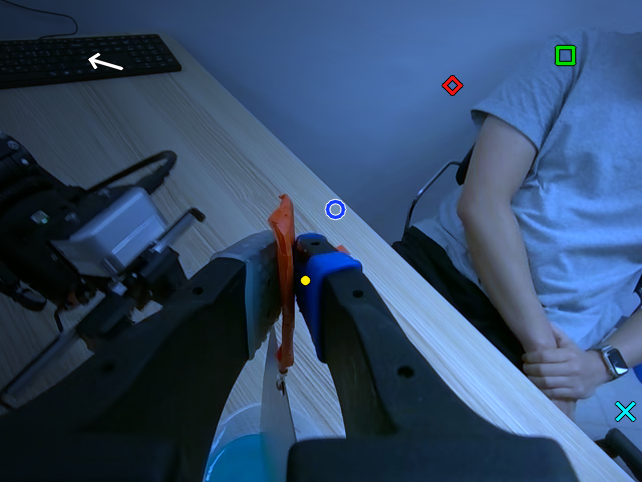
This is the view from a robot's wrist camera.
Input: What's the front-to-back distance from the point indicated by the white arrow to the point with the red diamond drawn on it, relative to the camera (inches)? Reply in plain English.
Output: Roughly 8.4 inches.
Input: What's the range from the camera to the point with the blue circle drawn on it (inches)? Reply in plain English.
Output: The camera is 23.5 inches from the point with the blue circle drawn on it.
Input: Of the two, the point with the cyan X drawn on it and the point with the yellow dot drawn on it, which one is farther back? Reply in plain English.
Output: The point with the cyan X drawn on it is further away.
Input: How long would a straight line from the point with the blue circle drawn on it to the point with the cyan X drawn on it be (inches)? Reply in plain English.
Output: Roughly 61.4 inches.
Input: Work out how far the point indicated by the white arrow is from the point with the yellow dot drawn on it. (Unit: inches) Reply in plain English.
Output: Approximately 29.9 inches.
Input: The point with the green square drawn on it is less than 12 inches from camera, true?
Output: No.
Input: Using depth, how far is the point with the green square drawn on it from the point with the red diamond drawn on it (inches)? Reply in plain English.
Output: I get 9.7 inches.
